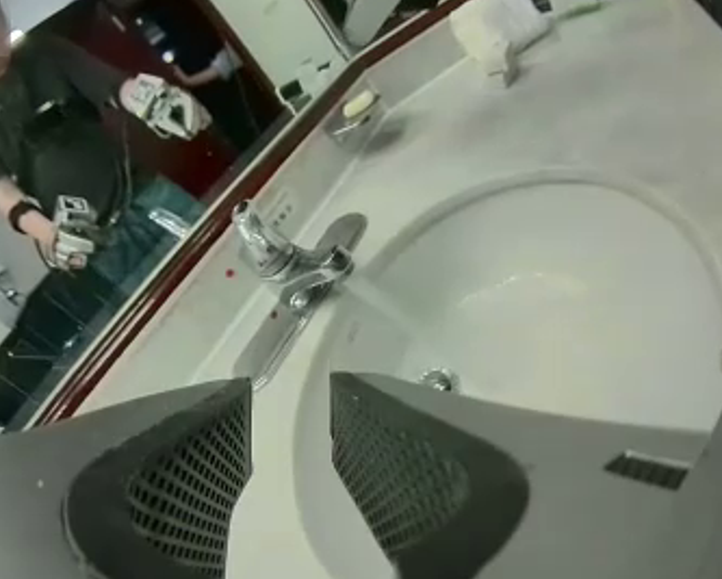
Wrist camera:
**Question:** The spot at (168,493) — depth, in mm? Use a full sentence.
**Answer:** The spot at (168,493) has a depth from the camera of 68 mm.

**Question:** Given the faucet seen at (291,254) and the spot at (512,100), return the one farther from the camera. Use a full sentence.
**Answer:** Measured from the camera, the farther of the faucet seen at (291,254) and the spot at (512,100) is the spot at (512,100).

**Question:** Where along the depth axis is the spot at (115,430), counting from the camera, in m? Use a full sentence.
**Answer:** The spot at (115,430) appears at a camera distance of 0.065 m.

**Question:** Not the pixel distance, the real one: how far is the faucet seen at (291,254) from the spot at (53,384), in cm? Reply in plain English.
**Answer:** Straight-line distance, the faucet seen at (291,254) to the spot at (53,384): 32.6 cm.

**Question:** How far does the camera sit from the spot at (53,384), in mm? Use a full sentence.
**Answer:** The spot at (53,384) sits 284 mm from the camera.

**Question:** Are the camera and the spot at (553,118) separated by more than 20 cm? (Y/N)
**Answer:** Y.

